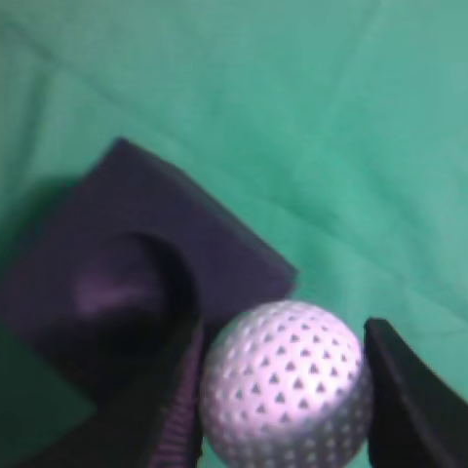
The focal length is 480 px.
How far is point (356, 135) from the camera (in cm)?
25.6
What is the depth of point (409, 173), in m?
0.253
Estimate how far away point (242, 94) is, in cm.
25.8
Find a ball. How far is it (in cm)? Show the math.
Location: (287, 383)
Opposite edges: (201, 384), (370, 384)
Size in the image = 370 - 201 = 169 px
Actual size ≈ 3.5 cm
Depth = focal length · actual size / size in the image = 480 · 3.5 / 169 = 9.9 cm
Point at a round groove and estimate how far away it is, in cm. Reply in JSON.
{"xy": [129, 288], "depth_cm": 17.6}
